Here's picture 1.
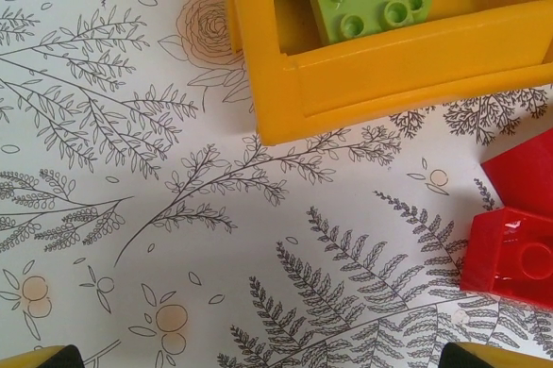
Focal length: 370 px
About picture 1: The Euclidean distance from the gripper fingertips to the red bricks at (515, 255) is 0.100 m.
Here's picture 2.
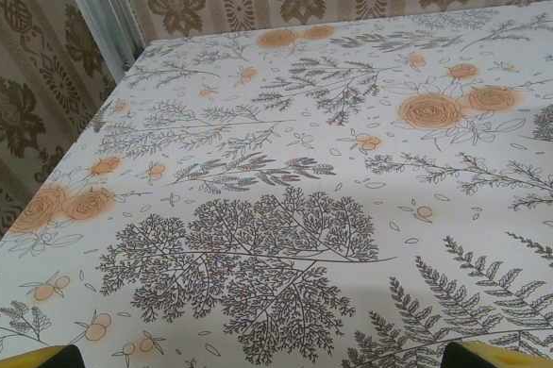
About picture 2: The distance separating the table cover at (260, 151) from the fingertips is 0.182 m.
